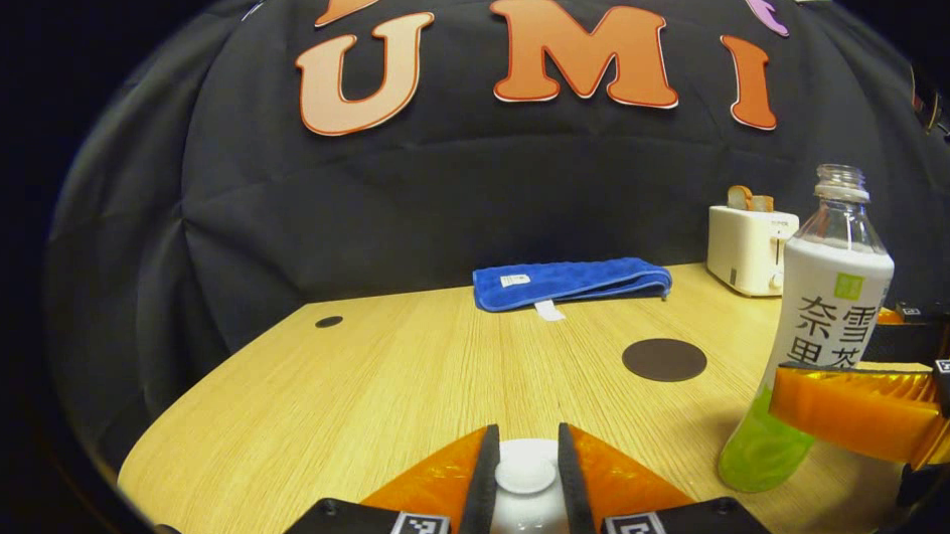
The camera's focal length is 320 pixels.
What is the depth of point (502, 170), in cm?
54.5
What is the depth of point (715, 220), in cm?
52.5
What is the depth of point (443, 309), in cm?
57.1
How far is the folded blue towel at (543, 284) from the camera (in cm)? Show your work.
Actual size ≈ 35.1 cm
Edge pixels: (473, 291), (670, 274)
Apparent size = √((670 - 473)² + (291 - 274)²) = 198 px
Distance = focal length × actual size / apparent size = 320 × 35.1 / 198 = 56.7 cm
